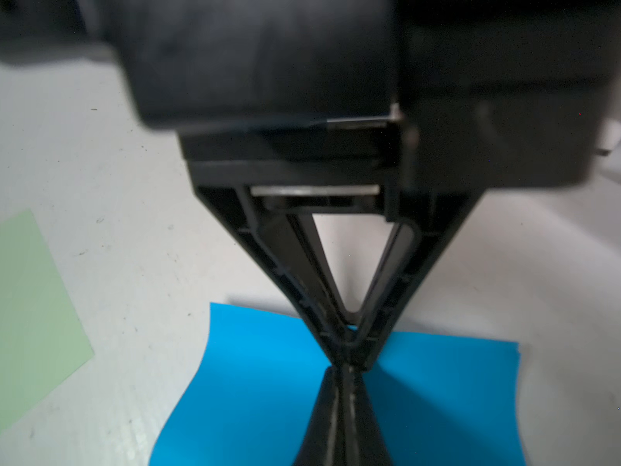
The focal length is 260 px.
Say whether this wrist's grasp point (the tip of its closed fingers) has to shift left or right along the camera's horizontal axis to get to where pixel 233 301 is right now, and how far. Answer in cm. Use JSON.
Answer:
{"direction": "left", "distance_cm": 4.5}

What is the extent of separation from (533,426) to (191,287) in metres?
0.15

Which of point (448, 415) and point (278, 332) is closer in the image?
point (448, 415)

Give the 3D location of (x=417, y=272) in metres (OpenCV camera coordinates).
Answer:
(0.028, 0.010, 0.066)

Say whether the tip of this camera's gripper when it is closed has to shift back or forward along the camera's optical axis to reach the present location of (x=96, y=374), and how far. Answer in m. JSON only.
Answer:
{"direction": "forward", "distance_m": 0.022}

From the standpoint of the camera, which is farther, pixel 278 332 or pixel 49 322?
pixel 49 322

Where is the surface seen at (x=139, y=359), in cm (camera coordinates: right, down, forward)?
(-7.0, 4.9, 11.7)

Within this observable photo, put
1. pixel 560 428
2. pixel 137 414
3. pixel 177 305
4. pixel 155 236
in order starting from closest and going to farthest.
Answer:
pixel 560 428
pixel 137 414
pixel 177 305
pixel 155 236

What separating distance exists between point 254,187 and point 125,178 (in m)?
0.16

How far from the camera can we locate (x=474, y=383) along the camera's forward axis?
90 mm

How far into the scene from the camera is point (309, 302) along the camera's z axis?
0.09 meters

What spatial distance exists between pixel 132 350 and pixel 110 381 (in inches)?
0.47

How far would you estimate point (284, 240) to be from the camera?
0.08m

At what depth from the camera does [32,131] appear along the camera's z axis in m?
0.23

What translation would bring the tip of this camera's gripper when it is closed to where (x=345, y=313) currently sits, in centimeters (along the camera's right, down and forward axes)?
(0.3, -2.1, 0.6)

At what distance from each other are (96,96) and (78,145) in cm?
6.5

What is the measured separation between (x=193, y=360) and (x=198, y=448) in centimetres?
2.9

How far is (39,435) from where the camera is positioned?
0.357ft

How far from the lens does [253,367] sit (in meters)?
0.11

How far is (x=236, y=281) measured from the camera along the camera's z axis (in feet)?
0.42

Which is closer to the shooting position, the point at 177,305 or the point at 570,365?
the point at 570,365

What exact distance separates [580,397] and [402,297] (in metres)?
0.08

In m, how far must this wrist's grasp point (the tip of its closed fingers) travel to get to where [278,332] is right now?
0.03

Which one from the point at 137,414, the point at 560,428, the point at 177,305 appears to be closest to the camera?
the point at 560,428

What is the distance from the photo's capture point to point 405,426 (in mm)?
87

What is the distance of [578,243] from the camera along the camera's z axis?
11.0cm

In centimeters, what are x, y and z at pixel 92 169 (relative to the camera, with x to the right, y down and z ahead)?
(-14.4, -4.0, 19.0)
